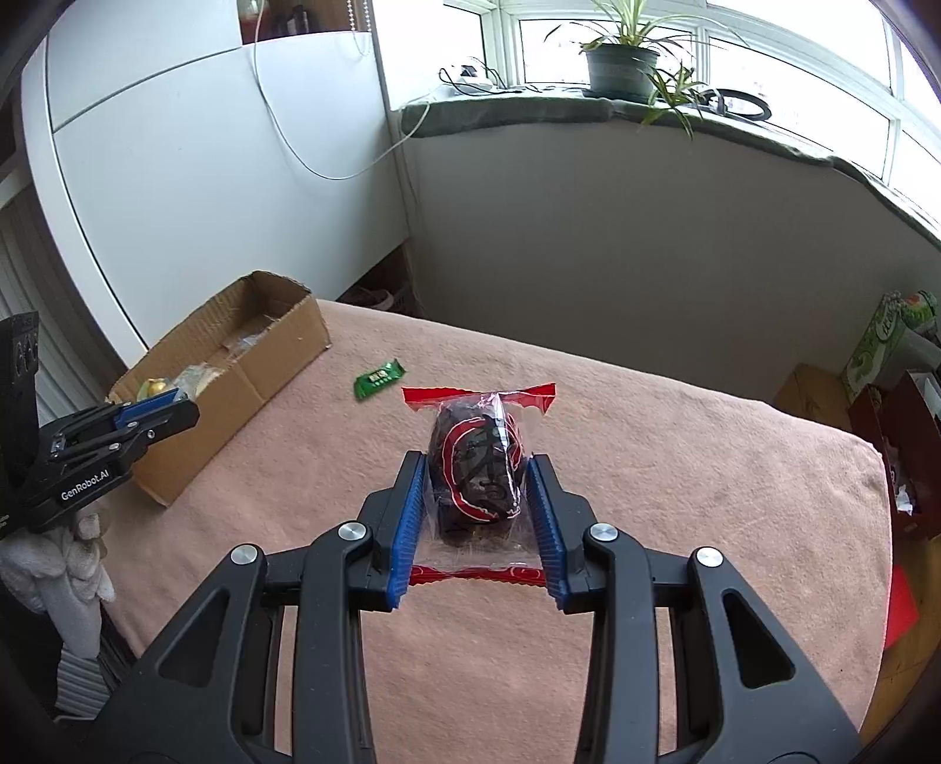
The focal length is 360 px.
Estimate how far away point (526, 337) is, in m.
0.882
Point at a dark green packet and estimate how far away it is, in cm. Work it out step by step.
Position in the image: (367, 383)
Endpoints: (354, 391), (401, 366)
Span in the image = √((401 − 354)² + (391 − 366)²) = 53 px
Physical span ≈ 4.8 cm
Depth = focal length × physical span / span in the image = 360 × 4.8 / 53 = 32.6 cm
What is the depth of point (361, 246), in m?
0.690
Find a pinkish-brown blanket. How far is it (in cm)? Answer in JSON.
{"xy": [475, 672], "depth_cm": 14.8}
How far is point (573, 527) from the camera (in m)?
0.078
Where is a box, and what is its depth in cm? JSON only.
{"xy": [246, 306], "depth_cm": 39.8}
